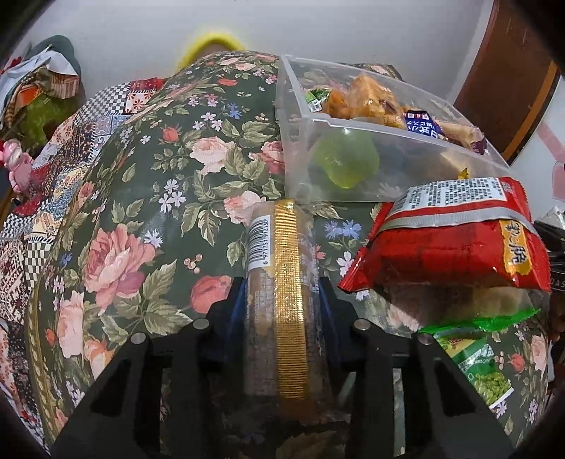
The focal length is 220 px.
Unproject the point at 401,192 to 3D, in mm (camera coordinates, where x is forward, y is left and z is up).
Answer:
(156, -96, 29)

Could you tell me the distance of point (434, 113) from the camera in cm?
23.3

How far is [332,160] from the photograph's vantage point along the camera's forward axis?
122mm

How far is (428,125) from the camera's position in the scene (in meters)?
0.167

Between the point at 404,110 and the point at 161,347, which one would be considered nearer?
the point at 161,347

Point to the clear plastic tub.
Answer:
(353,141)

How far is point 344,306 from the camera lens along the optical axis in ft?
0.294

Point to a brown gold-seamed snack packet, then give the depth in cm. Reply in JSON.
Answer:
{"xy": [279, 300], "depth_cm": 9.4}

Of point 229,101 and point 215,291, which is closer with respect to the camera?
point 215,291

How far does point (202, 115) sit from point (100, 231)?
6.11 inches

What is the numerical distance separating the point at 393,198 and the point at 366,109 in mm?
78

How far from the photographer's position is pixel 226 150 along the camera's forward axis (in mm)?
188

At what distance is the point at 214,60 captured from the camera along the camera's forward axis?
326 millimetres

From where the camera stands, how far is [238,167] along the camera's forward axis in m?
0.183

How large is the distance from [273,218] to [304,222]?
1.8cm

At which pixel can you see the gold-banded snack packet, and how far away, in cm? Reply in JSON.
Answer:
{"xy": [283, 282], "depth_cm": 9.9}

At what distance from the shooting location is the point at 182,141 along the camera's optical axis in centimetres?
17.8

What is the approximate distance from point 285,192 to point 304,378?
0.429ft

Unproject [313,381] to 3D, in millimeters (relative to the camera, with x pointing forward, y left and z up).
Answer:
(69, -12, -61)

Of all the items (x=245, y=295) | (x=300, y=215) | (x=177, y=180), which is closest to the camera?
(x=245, y=295)
